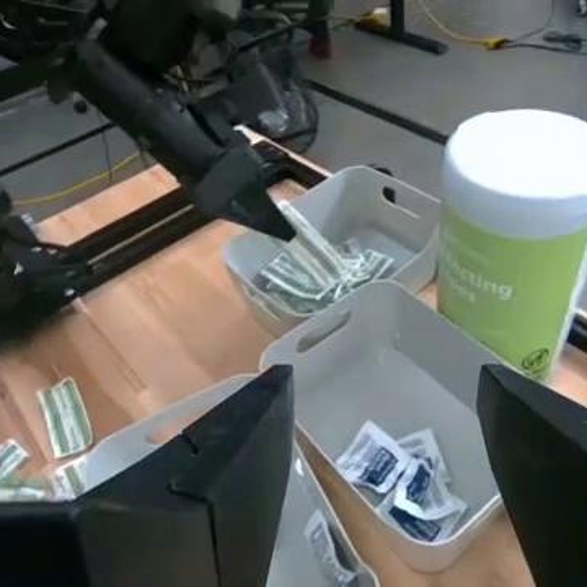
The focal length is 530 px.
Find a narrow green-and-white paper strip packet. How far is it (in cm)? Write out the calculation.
Location: (61, 400)
Edge pixels: (47, 423), (85, 411)
Size in the image = sqrt((85 - 47)^2 + (423 - 411)^2) = 40 px
True size: about 3.4 cm
Depth = focal length * true size / size in the image = 530 * 3.4 / 40 = 45.0 cm
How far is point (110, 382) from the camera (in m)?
0.504
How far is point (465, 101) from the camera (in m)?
2.543
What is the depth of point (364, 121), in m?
2.495
